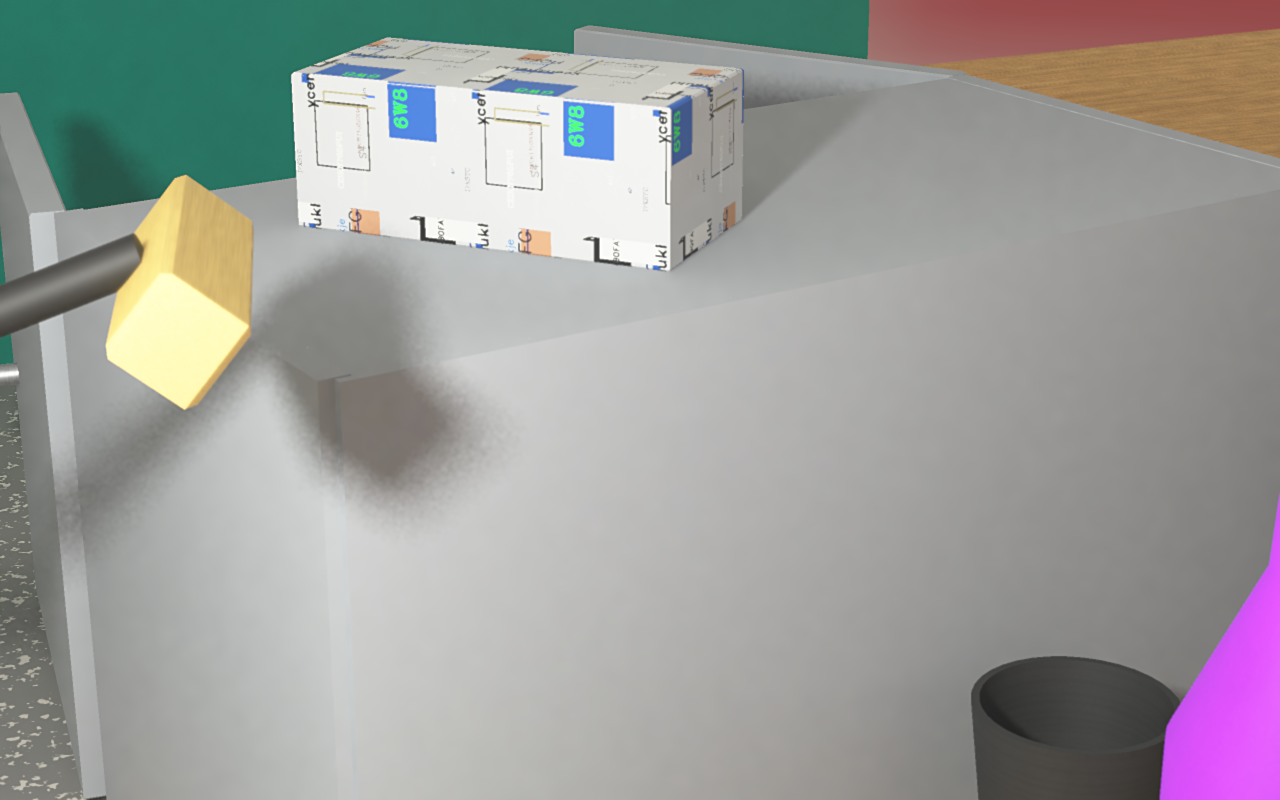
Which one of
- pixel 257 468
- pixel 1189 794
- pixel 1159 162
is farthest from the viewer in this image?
pixel 1159 162

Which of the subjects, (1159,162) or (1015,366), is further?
(1159,162)

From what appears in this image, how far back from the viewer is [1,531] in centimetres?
120.6

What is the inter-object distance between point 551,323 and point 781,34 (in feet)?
2.964

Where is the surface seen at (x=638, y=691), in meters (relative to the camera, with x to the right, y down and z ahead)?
(-0.001, 0.099, 0.779)

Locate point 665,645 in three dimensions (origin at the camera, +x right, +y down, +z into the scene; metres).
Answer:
(0.009, 0.083, 0.779)

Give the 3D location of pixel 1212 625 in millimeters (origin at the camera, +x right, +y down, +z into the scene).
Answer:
(235, 93, 942)

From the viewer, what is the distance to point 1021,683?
33.41 inches

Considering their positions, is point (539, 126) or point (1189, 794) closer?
point (1189, 794)

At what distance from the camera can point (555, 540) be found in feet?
2.428

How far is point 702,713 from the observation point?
0.798 m

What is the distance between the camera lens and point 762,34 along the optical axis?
1.589 metres

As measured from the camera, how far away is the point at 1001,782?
80.6cm

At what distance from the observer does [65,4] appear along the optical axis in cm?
138.0

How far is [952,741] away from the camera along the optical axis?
87.4cm

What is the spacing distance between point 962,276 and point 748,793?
199 millimetres

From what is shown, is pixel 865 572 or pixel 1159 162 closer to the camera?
pixel 865 572

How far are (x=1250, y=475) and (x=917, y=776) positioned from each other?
0.623ft

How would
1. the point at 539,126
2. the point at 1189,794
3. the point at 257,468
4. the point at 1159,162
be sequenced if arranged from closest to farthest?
the point at 1189,794, the point at 257,468, the point at 539,126, the point at 1159,162

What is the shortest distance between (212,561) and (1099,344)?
334 millimetres

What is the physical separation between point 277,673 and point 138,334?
25.0 centimetres

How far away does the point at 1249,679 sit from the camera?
58.2 cm

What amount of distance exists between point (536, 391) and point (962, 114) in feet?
1.172
